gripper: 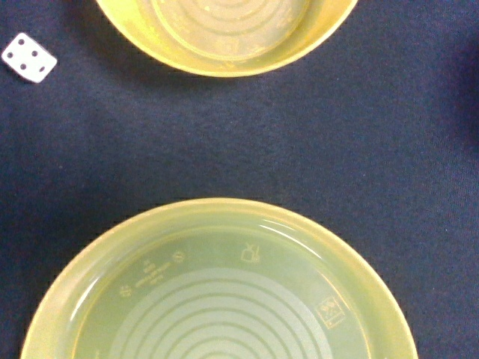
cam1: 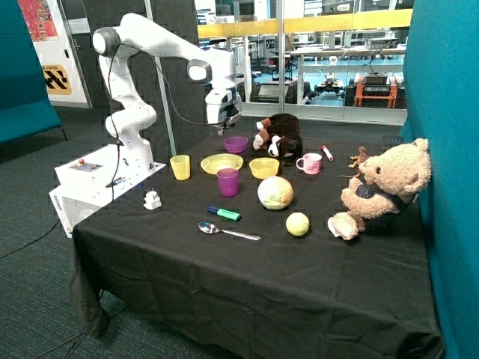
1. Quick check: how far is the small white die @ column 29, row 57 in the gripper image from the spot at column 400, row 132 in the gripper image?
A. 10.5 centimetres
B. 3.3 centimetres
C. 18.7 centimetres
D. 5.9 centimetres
C
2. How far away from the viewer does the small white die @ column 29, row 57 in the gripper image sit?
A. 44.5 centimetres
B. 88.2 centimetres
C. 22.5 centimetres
C
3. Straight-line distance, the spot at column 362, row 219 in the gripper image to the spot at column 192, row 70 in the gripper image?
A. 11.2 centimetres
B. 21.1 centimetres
A
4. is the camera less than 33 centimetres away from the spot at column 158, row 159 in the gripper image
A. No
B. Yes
B
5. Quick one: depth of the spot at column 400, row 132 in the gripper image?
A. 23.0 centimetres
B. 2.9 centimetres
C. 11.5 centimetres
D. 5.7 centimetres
A
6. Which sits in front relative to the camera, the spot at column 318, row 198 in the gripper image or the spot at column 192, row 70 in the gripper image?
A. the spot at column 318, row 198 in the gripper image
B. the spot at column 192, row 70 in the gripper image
B
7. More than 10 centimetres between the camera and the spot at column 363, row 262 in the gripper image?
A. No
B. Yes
B
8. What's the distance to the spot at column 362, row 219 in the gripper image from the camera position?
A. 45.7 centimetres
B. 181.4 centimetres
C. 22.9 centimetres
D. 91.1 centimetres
C
